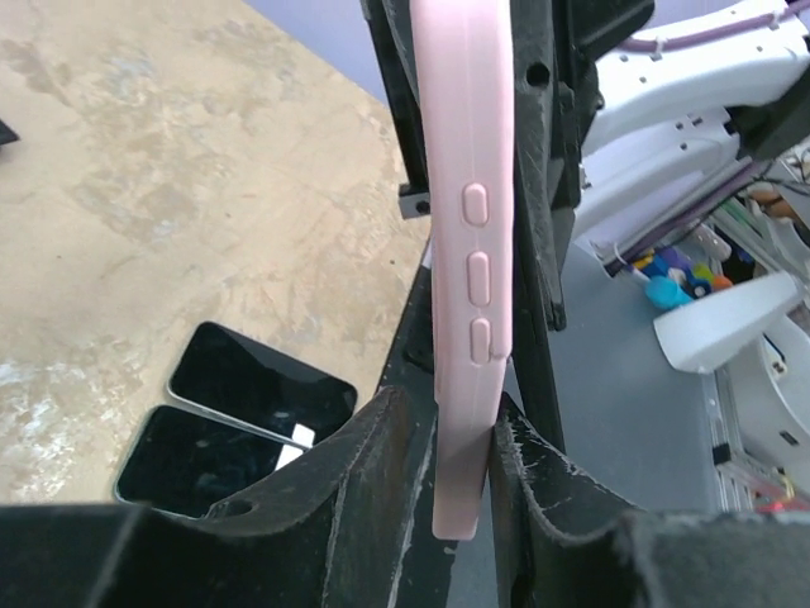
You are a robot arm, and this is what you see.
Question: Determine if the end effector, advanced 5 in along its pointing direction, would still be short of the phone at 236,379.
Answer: yes

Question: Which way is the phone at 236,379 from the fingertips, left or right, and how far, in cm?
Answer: 17.9 cm to the left.

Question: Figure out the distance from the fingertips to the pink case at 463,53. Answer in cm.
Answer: About 9.3 cm from the pink case at 463,53.

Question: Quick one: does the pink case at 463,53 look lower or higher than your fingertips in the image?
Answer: The pink case at 463,53 is higher in the image.

